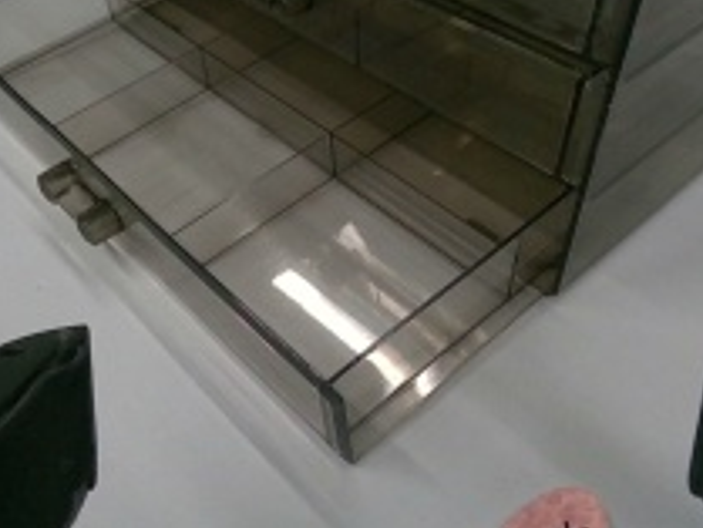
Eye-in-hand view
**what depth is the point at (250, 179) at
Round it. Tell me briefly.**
About 25cm from the camera.

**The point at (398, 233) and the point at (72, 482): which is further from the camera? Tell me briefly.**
The point at (398, 233) is deeper.

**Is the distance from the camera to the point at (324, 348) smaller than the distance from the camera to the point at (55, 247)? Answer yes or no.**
yes

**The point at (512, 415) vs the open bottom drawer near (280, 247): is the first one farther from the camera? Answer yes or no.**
no

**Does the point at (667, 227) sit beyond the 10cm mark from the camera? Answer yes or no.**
yes

